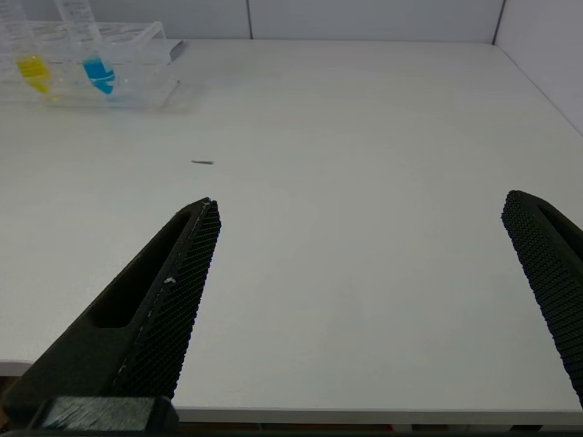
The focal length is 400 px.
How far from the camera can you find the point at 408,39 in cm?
68.4

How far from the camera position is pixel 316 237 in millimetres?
330

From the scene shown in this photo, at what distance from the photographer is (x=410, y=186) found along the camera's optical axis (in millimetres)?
373

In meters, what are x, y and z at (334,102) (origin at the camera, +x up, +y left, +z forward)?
(0.153, -0.057, 0.518)

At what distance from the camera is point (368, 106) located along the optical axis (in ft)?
1.656

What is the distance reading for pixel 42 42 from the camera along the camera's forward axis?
0.531 m

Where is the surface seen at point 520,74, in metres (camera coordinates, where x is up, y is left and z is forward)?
(0.216, -0.344, 0.562)

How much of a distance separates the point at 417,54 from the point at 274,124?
0.315m

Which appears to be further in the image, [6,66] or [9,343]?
[6,66]

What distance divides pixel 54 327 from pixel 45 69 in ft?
1.187

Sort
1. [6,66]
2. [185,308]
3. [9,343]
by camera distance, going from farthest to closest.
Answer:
[6,66] > [9,343] > [185,308]

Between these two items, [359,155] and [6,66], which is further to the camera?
[6,66]

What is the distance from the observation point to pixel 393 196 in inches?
14.31

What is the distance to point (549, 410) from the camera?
21.1 cm

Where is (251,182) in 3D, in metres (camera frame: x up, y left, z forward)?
(0.035, 0.038, 0.394)

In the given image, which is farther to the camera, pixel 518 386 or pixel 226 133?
pixel 226 133

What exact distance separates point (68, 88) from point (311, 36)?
39.7 centimetres

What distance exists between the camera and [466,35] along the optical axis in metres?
0.672

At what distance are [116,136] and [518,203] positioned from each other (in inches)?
18.31

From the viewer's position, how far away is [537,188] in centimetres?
36.0

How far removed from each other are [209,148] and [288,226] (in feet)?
0.526

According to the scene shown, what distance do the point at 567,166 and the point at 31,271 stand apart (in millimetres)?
499

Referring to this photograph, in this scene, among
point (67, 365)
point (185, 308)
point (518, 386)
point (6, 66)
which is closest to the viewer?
point (67, 365)
